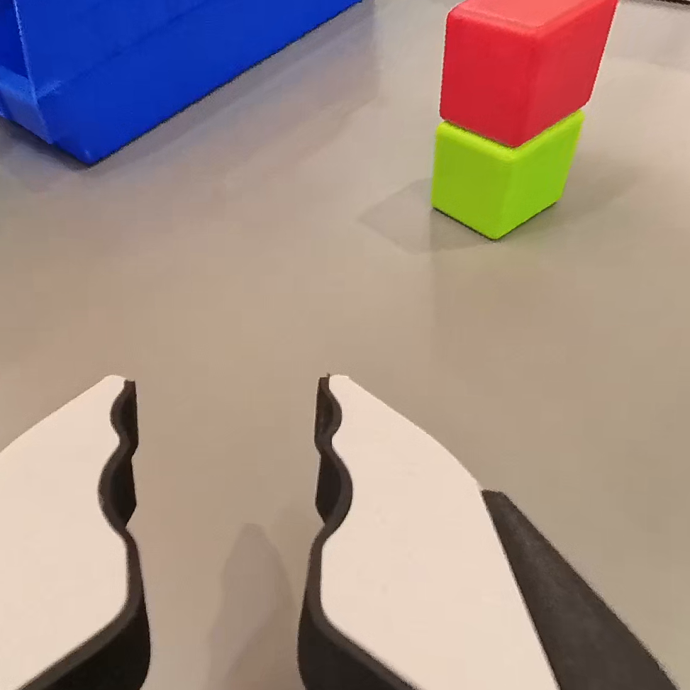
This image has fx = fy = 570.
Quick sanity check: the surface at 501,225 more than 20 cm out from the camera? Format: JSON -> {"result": true}
